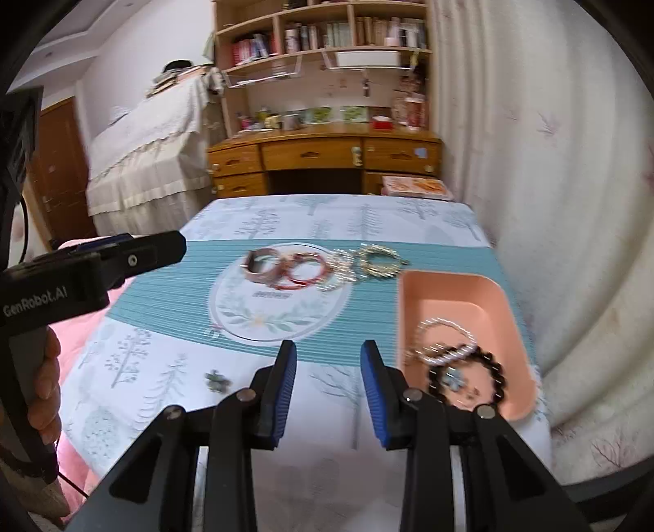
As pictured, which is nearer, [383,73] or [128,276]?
[128,276]

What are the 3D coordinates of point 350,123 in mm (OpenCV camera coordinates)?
(132, -909, 1230)

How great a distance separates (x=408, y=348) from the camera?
239 mm

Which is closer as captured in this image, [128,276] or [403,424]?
[403,424]

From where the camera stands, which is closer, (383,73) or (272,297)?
(272,297)

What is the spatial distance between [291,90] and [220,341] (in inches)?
63.75

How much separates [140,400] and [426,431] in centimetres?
30.8

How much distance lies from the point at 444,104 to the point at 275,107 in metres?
1.071

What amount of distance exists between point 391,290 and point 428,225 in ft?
0.644

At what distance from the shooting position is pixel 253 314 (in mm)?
305

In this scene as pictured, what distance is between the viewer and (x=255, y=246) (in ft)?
1.389

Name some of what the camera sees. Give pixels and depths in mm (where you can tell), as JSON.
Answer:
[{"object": "gold bracelet", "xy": [379, 262]}, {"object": "pink tray", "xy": [496, 300], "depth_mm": 244}, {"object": "black bead bracelet", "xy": [493, 364]}, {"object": "pearl bracelet", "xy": [445, 327]}, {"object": "small brooch", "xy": [216, 380], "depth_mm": 235}, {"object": "pink band", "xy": [256, 266]}]

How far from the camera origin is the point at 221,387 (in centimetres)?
22.9

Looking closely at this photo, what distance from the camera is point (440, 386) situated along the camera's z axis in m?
0.202

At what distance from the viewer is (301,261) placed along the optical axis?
37.8 cm

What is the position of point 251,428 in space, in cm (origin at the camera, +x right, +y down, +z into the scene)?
(-2.4, 4.6, 6.7)

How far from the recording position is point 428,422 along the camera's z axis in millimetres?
64

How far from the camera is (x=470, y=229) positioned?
0.415 metres
